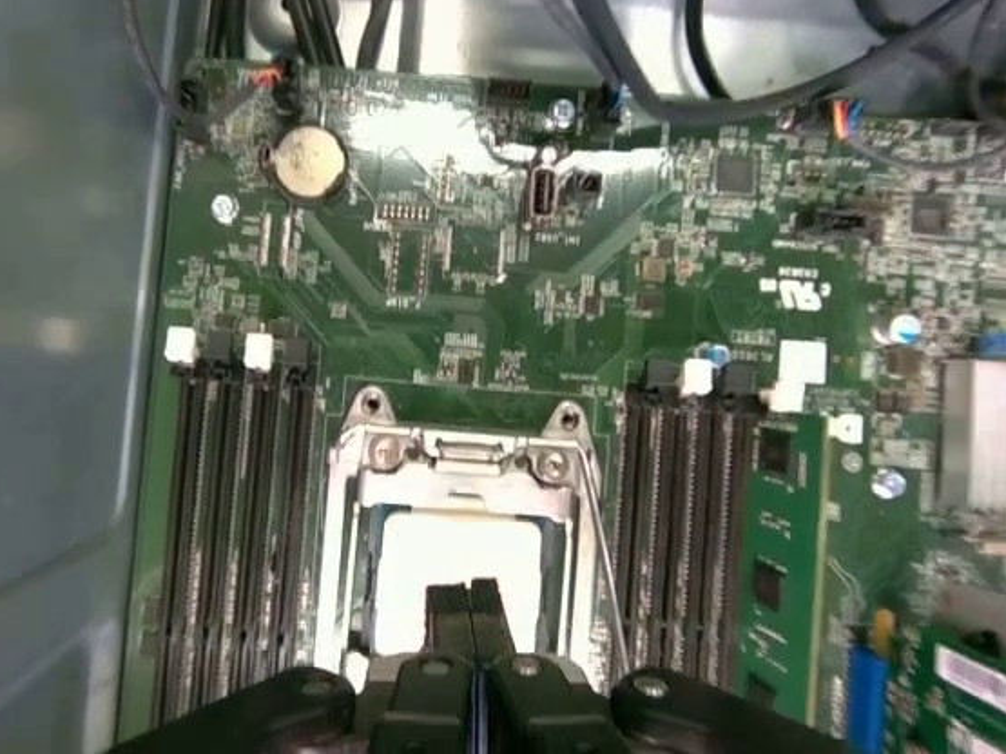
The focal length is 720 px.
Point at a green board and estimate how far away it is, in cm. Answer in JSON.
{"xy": [751, 245], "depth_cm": 20.7}
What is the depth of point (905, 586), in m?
0.201
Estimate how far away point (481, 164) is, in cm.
20.7
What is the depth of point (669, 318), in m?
0.205
